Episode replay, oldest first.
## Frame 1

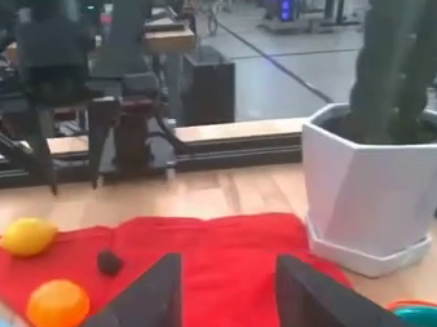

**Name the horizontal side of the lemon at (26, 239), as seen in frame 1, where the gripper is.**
right

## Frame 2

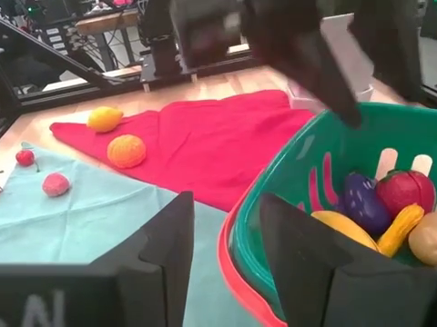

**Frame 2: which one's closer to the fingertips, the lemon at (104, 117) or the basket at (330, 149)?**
the basket

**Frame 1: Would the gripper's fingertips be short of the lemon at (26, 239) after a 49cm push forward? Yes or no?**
no

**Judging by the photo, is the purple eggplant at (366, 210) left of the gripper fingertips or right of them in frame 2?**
right

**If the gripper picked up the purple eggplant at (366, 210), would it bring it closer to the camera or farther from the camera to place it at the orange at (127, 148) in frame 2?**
farther

